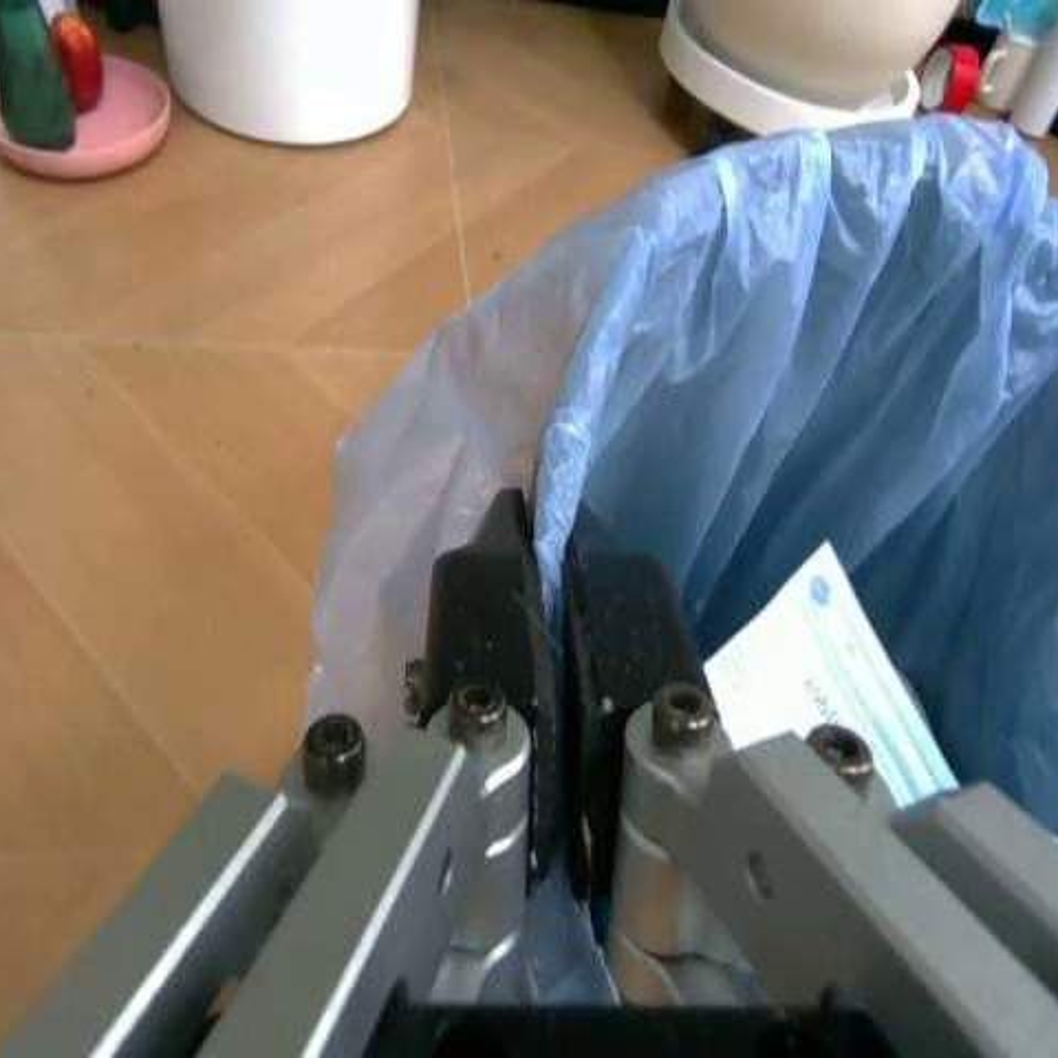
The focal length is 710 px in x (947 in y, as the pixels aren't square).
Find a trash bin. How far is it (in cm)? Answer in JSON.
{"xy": [287, 71], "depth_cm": 86.8}
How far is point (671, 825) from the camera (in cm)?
8.5
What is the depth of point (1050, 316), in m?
0.196
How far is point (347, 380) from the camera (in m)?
0.709
